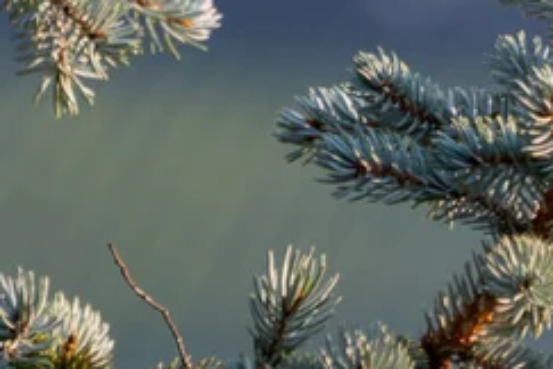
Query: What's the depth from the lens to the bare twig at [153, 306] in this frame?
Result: 41.6 inches.
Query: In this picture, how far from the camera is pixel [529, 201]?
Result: 38.3 inches.
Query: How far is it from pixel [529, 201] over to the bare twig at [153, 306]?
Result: 7.2 inches.
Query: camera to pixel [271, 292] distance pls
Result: 39.5 inches.
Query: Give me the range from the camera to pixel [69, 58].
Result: 37.2 inches.
